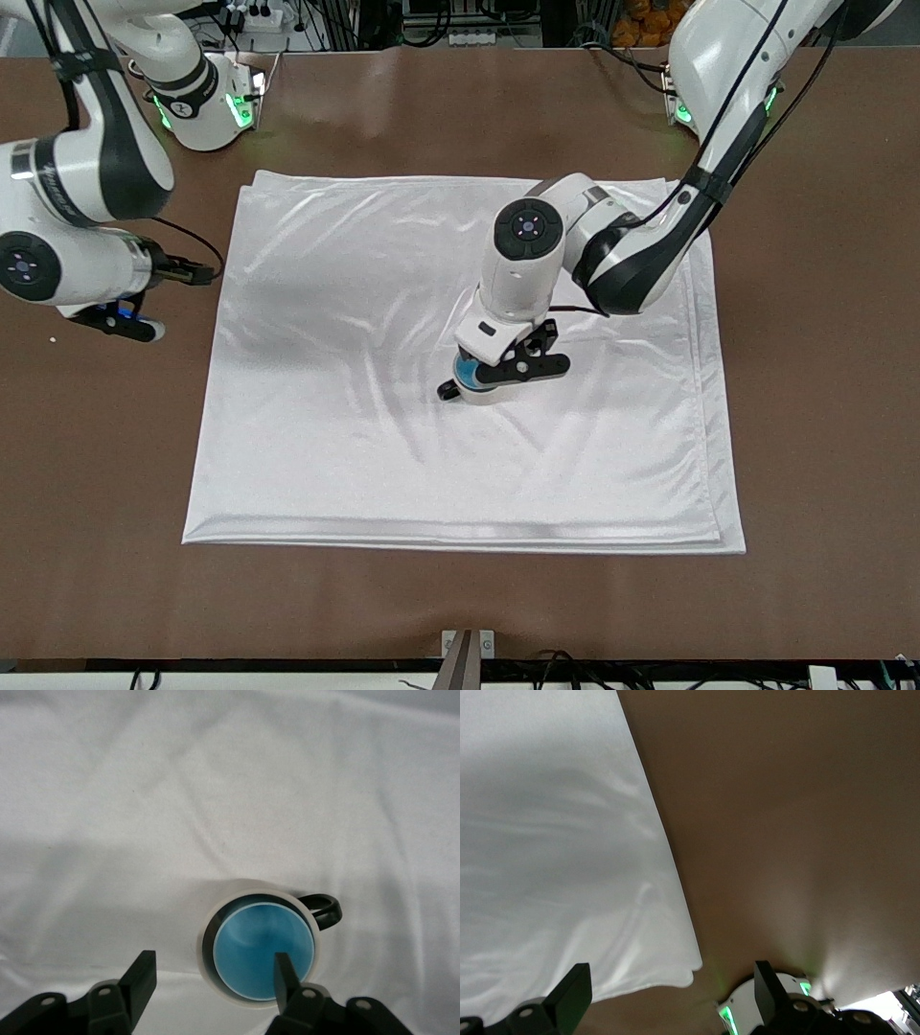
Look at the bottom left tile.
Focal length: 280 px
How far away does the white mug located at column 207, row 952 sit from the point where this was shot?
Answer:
0.21 metres.
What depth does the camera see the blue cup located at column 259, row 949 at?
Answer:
0.25 metres.
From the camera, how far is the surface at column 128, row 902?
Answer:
0.28 metres.
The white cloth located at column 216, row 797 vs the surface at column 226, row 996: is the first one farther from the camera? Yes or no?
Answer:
Yes.
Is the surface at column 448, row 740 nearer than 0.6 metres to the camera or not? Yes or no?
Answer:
Yes.
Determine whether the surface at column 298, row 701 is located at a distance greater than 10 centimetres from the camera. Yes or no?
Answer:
Yes.
